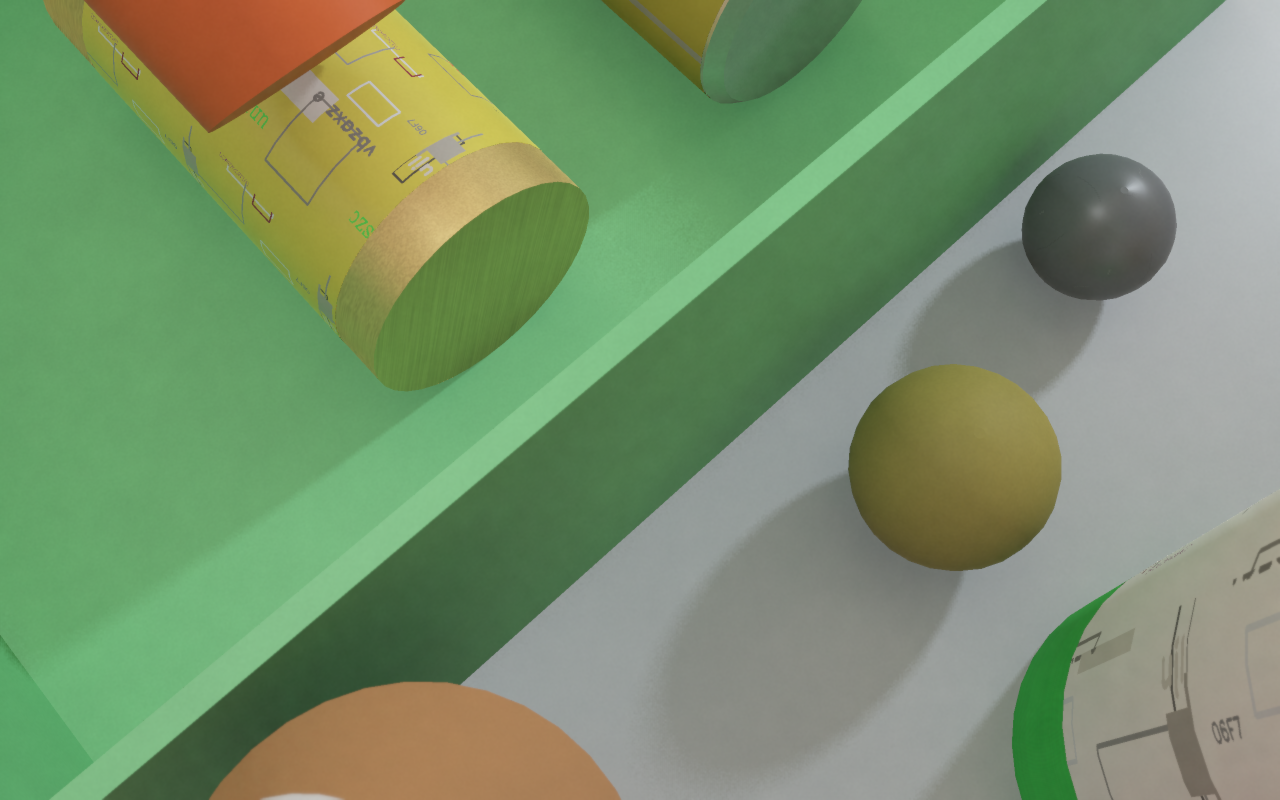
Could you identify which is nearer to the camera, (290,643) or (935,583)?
(290,643)

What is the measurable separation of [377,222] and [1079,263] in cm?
18.1

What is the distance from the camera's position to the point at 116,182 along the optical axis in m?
0.363

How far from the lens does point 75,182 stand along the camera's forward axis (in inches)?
14.28

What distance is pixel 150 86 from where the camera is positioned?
1.021ft

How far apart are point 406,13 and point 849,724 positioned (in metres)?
0.249

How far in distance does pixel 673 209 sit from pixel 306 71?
115 mm

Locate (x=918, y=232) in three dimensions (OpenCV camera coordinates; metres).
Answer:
(0.071, -0.043, 0.313)

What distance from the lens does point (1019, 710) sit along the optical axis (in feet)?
1.005

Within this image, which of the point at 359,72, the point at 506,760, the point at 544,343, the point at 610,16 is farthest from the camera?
the point at 610,16

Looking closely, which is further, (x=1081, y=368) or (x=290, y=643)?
(x=1081, y=368)

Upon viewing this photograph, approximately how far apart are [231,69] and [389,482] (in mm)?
123

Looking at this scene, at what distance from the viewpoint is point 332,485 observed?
1.081ft

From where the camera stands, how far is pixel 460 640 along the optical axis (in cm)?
28.0

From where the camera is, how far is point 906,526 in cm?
29.1

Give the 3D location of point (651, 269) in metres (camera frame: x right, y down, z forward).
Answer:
(0.003, -0.037, 0.352)

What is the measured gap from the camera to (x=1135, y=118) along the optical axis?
0.374m

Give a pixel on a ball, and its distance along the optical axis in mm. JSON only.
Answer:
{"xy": [1099, 227], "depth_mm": 319}
